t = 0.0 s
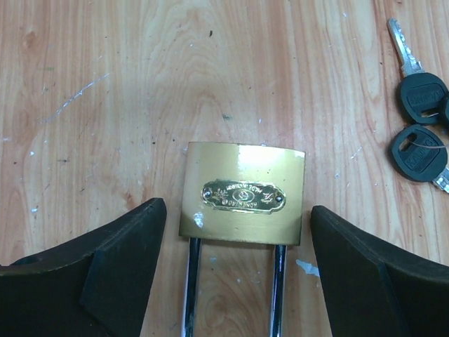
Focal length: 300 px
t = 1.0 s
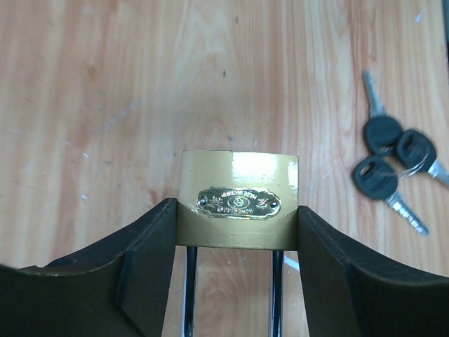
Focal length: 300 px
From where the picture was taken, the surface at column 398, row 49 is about 0.215 metres away.
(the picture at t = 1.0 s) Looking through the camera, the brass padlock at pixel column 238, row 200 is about 0.136 metres away.
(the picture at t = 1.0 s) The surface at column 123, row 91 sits 0.224 metres from the camera.
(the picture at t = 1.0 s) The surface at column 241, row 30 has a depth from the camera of 0.226 metres.
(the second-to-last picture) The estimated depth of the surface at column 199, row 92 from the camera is 0.163 metres.
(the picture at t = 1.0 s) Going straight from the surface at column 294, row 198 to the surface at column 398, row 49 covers 0.158 metres.
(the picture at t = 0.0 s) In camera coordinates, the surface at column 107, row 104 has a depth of 0.164 metres.
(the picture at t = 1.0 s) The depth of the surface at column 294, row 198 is 0.138 metres.
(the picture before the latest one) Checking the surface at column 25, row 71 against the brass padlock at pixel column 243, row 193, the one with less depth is the brass padlock at pixel column 243, row 193.
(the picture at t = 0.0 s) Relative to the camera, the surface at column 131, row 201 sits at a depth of 0.156 metres.
